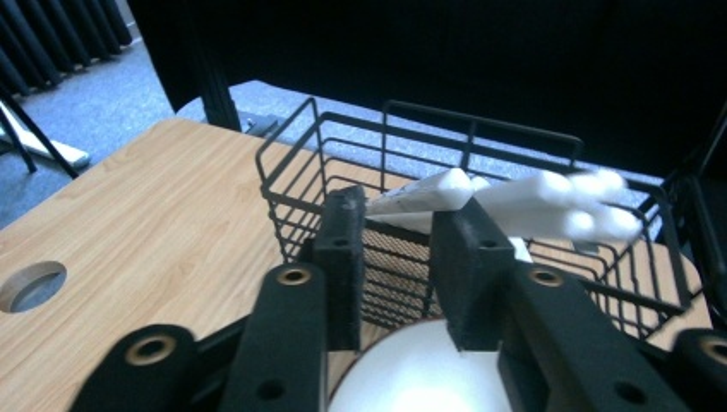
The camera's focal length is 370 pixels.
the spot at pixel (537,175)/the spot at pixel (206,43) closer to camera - the spot at pixel (537,175)
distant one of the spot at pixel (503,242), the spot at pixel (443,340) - the spot at pixel (443,340)
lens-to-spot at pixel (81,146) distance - 1.5 meters
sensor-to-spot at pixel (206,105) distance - 1.4 meters
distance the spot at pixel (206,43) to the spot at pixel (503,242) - 1.4 meters
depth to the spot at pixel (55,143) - 1.4 meters
